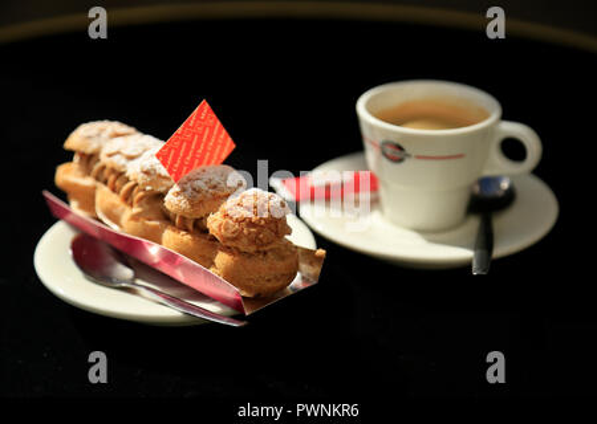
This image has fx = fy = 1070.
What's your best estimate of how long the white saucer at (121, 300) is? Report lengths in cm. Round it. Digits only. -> 12
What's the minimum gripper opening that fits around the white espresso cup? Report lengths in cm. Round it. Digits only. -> 7
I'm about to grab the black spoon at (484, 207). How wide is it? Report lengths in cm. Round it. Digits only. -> 2
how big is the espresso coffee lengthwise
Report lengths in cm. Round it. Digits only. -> 6
